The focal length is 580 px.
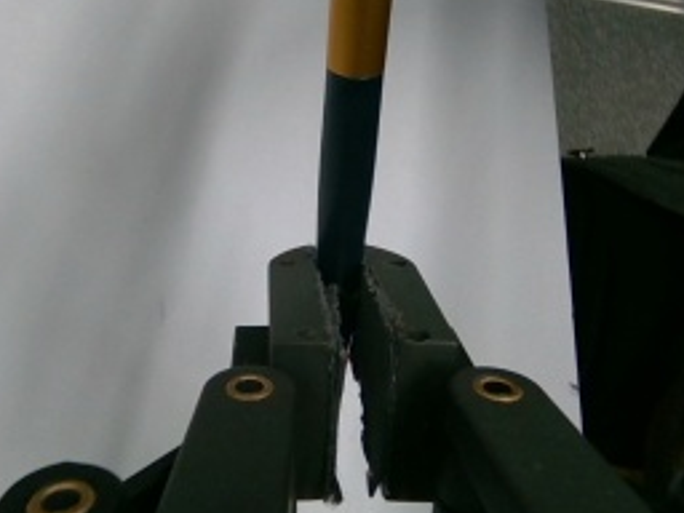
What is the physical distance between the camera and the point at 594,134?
43.65 inches

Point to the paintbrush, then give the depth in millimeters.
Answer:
(348, 140), 85 millimeters

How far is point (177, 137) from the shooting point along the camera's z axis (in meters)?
0.218

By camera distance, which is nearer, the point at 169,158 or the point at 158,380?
the point at 158,380

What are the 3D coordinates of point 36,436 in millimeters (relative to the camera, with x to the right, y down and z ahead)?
(-92, 54, 165)

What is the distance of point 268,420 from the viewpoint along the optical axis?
6.5 cm

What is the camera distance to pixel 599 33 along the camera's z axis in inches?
48.80

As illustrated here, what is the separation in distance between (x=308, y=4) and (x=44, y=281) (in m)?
0.165

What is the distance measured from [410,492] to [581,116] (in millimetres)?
1164

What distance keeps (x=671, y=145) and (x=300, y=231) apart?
0.343 meters

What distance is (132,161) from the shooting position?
8.29 inches

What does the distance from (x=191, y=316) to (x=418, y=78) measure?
0.457ft

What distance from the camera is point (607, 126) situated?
1125 mm

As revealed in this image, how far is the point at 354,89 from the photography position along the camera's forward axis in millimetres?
80

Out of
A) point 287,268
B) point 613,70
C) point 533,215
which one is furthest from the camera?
point 613,70

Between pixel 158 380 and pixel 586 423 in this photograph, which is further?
pixel 586 423

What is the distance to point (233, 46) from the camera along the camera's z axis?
242 millimetres

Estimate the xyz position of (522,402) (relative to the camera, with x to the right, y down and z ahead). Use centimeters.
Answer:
(2.1, 1.7, 7.0)
